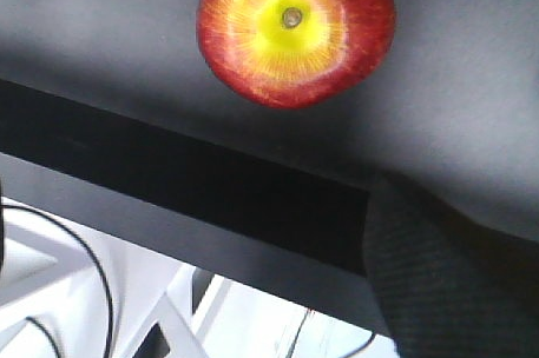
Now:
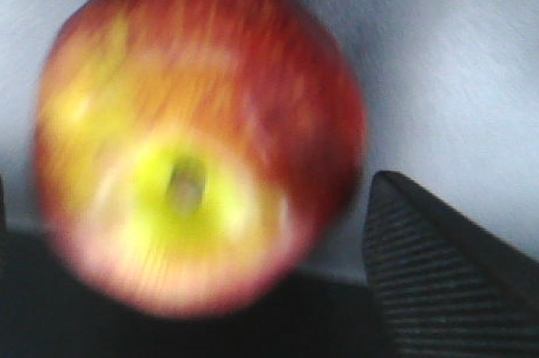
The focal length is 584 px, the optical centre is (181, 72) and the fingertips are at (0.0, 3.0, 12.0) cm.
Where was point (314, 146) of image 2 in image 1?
[364, 9]
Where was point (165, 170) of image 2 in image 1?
[282, 8]
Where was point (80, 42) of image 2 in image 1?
out of view
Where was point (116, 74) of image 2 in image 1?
out of view
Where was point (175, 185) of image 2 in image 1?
[285, 17]
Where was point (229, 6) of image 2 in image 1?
out of view
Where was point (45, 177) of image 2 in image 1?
[216, 5]
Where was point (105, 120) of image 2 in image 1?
out of view
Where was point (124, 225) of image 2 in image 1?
[255, 35]
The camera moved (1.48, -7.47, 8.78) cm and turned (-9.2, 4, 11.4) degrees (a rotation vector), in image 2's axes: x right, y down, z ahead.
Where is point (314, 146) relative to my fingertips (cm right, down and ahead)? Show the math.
Same point in image 1: (364, 9)
Lens distortion: small
With the camera's turn undone = (364, 9) rotated by (9.2, -4, -11.4) degrees = (300, -118)
Disparity in y = -118 − 146 = -264 px
Pixels from centre = -118 − 72 = -190 px
Depth = (focal length × move down − pixels from centre × move ahead) / disparity = (584 × (-7.47) − (-190) × 8.78) / (-264) = (-4362.48 − (-1668.2)) / (-264) = -2694.28 / (-264) = 10.2 cm
Right of the camera = (x − centre x) × depth / focal length = (314 − 181) × 10.2 / 584 = 2.3 cm
Down from the camera = (y − centre y) × depth / focal length = (146 − 72) × 10.2 / 584 = 1.3 cm
Offset = (right, down, depth) − fingertips = (2.3, 1.3, 10.2) − (0.0, 3.0, 12.0) = (2.3, -1.7, -1.8) cm
Between the fingers? no
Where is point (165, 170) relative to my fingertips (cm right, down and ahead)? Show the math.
Same point in image 1: (282, 8)
Lens distortion: small
With the camera's turn undone = (282, 8) rotated by (9.2, -4, -11.4) degrees = (219, -103)
Disparity in y = -103 − 170 = -273 px
Pixels from centre = -103 − 72 = -175 px
Depth = (focal length × move down − pixels from centre × move ahead) / disparity = (584 × (-7.47) − (-175) × 8.78) / (-273) = (-4362.48 − (-1536.5)) / (-273) = -2825.98 / (-273) = 10.4 cm
Right of the camera = (x − centre x) × depth / focal length = (165 − 181) × 10.4 / 584 = -0.3 cm
Down from the camera = (y − centre y) × depth / focal length = (170 − 72) × 10.4 / 584 = 1.7 cm
Offset = (right, down, depth) − fingertips = (-0.3, 1.7, 10.4) − (0.0, 3.0, 12.0) = (-0.3, -1.3, -1.6) cm
Between the fingers? no
